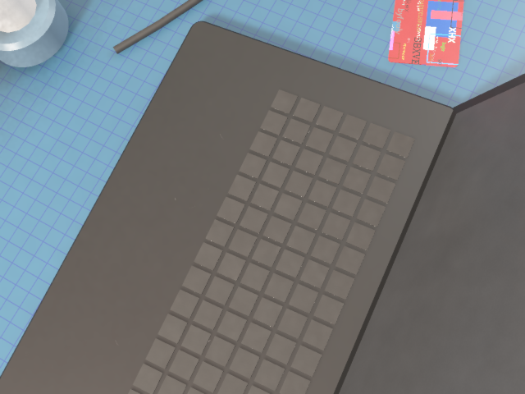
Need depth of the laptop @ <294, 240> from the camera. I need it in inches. 19.4 in
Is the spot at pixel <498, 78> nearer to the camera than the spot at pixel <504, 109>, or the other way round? the spot at pixel <504, 109>
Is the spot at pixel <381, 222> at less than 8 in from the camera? nope
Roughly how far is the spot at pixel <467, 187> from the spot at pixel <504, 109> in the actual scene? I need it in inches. 2.2 in
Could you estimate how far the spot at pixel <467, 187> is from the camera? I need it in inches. 16.7 in
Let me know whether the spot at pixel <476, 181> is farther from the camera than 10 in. yep
